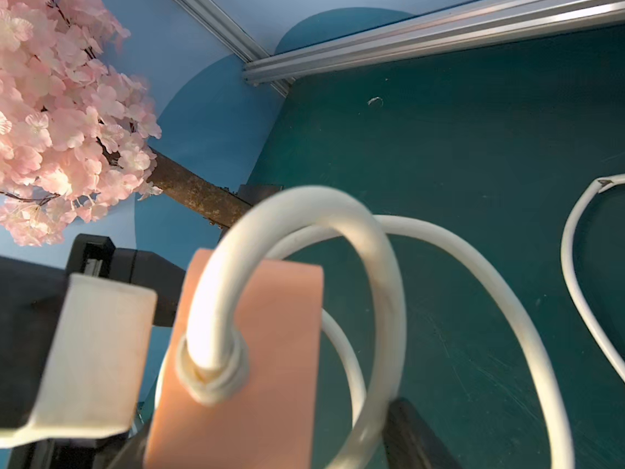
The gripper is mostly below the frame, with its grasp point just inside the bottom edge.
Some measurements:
Check the wrist cam and decide if the hand goes up or down to aim at the strain relief at (212, 372).
Answer: up
For this image, determine the depth of the strain relief at (212, 372).
Answer: about 2.8 inches
Say whether the strain relief at (212, 372) is left of the gripper. Yes or no?
Answer: yes
